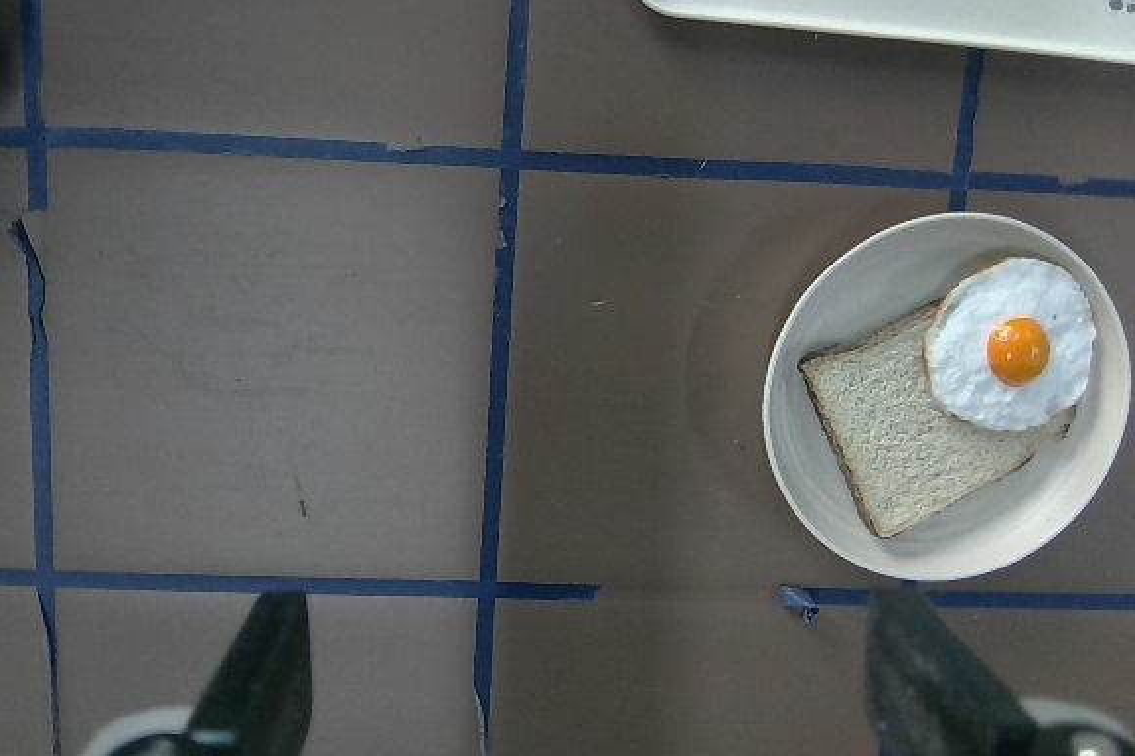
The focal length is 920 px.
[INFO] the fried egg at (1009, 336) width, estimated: 82 millimetres
